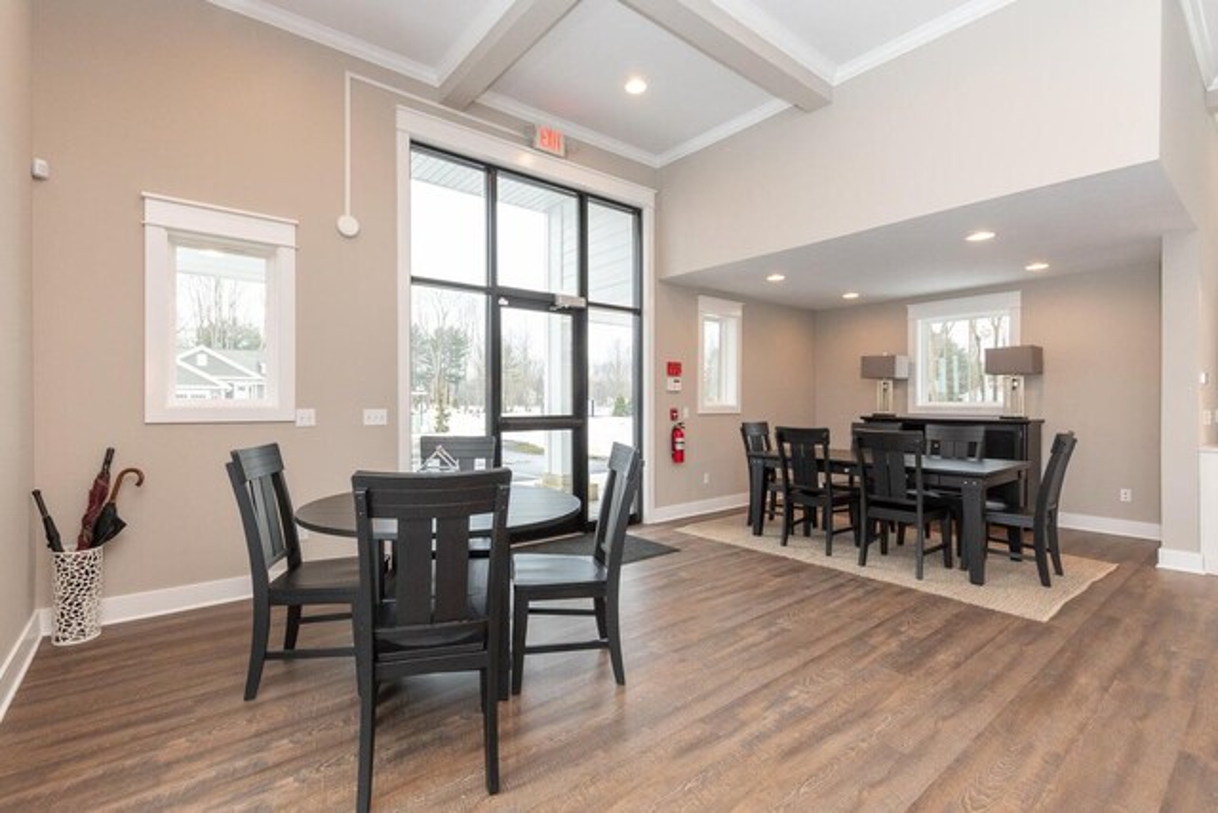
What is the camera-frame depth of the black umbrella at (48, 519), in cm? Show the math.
Opposite edges: (38, 489), (57, 553)
Actual span across the view ≈ 32.8 cm
Span in the image = √((57 - 38)² + (553 - 489)²) = 67 px
Focal length ≈ 580 px
Depth = focal length × actual span / span in the image = 580 × 32.8 / 67 = 283.9 cm
